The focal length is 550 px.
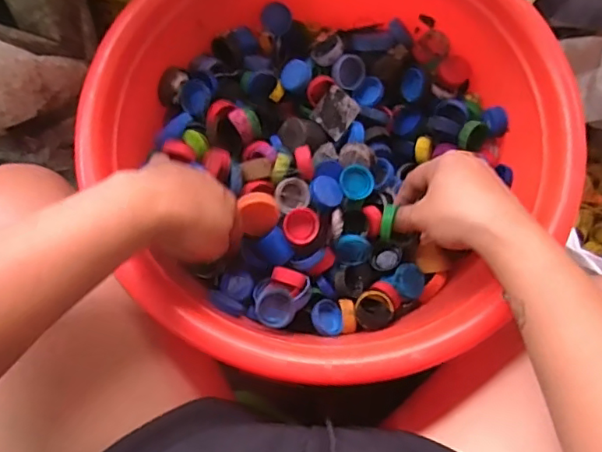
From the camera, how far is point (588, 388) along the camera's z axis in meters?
0.302

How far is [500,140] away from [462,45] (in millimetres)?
96

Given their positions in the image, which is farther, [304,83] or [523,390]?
[304,83]

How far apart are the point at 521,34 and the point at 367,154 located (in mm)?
162

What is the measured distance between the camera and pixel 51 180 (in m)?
0.422

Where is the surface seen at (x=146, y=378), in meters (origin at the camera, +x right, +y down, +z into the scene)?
(-0.112, 0.110, 0.400)

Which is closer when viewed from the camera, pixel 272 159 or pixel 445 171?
pixel 445 171

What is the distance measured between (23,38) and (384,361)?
0.454 meters

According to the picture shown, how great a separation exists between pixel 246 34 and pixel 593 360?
420mm

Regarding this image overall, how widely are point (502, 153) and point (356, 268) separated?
173 mm

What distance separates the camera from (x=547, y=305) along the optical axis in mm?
327

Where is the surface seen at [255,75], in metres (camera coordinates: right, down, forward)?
(-0.043, -0.143, 0.528)

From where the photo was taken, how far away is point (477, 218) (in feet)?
1.214

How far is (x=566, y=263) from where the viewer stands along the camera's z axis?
338 millimetres

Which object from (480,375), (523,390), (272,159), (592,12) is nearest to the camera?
(523,390)

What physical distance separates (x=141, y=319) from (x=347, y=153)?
0.236 meters

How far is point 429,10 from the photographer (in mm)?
527

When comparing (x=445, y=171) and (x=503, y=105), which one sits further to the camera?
(x=503, y=105)

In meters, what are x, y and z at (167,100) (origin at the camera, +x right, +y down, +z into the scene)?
(-0.126, -0.118, 0.520)

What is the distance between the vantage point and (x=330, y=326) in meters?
0.479

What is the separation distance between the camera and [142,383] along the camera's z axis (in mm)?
398

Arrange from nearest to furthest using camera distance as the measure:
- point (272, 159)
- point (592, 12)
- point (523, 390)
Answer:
1. point (523, 390)
2. point (272, 159)
3. point (592, 12)

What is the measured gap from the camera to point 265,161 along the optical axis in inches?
19.25
